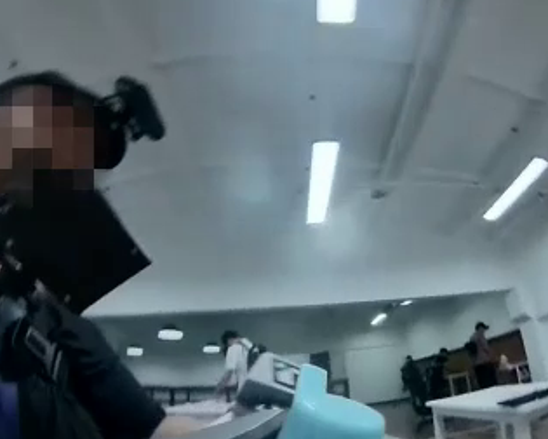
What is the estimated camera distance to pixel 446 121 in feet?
10.90

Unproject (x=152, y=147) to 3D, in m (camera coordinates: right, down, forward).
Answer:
(-1.781, -1.100, 3.790)

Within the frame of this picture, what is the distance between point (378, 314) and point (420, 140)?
12.587ft

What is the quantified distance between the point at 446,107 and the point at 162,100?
3.70 m

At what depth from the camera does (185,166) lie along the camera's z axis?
4.09 m

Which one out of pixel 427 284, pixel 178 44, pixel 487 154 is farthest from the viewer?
pixel 427 284

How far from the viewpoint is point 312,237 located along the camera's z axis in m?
5.26

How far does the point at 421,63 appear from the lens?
2779 millimetres

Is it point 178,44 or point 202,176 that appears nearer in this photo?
point 178,44

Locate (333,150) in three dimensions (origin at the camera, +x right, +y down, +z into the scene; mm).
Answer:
(660, -796, 2983)

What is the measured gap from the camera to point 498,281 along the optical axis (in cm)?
454.0

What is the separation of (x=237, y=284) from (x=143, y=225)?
2.21 m

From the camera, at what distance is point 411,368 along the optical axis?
4.47 meters

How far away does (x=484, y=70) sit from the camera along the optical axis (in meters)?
2.68

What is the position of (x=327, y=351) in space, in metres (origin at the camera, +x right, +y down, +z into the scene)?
(1.141, 2.787, 5.049)

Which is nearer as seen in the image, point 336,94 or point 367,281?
point 336,94

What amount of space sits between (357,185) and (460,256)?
3.41 meters

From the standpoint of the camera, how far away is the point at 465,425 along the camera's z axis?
2.76 metres

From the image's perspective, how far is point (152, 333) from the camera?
5367mm

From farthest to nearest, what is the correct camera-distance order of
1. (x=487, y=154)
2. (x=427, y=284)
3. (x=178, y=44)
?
(x=427, y=284)
(x=487, y=154)
(x=178, y=44)

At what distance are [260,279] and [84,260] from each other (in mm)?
4777

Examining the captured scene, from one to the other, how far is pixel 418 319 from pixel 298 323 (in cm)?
287.0

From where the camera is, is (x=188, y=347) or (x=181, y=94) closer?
(x=181, y=94)
